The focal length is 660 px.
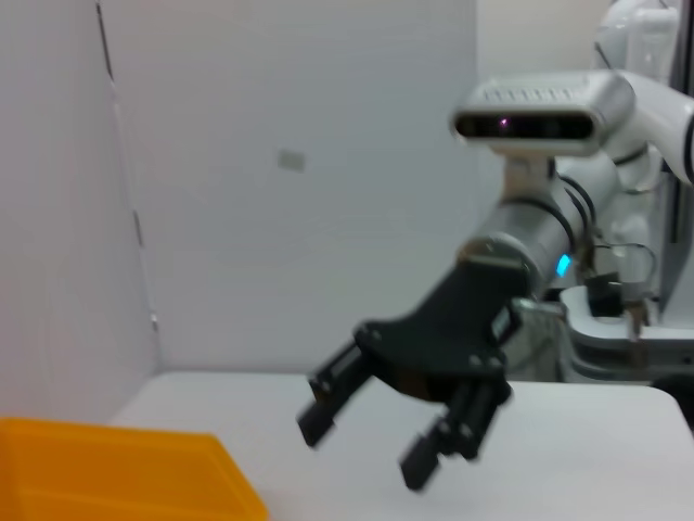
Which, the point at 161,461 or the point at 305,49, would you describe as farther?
the point at 305,49

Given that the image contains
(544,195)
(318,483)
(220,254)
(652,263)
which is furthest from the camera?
(652,263)

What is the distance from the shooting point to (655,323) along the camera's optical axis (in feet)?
6.25

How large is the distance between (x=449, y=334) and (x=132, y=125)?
50.7cm

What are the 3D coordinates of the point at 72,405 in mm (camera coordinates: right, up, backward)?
(-269, -143, -672)

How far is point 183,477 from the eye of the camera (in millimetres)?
471

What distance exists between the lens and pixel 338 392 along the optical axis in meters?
0.38

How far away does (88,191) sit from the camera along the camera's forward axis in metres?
0.70

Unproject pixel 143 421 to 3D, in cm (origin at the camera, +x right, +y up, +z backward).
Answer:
(-21.2, -17.2, -72.1)

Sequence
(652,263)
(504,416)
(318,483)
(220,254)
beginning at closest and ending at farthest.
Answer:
(318,483) → (504,416) → (220,254) → (652,263)

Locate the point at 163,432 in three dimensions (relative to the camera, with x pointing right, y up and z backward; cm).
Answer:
(-12.5, -12.0, -47.2)

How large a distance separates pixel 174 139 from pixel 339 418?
35.6 centimetres

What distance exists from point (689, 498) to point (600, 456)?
8.0 centimetres

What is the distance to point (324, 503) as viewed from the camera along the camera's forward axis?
1.868ft

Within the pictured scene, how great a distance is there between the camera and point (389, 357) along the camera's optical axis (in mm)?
370

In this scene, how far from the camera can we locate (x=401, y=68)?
672mm

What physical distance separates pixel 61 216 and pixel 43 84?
12.6 cm

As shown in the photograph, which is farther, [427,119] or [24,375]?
[427,119]

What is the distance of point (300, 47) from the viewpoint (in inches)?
26.87

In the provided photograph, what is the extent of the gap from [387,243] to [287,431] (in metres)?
0.23

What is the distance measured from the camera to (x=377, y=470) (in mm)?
604

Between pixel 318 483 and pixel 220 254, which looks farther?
pixel 220 254

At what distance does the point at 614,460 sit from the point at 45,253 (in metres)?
0.56
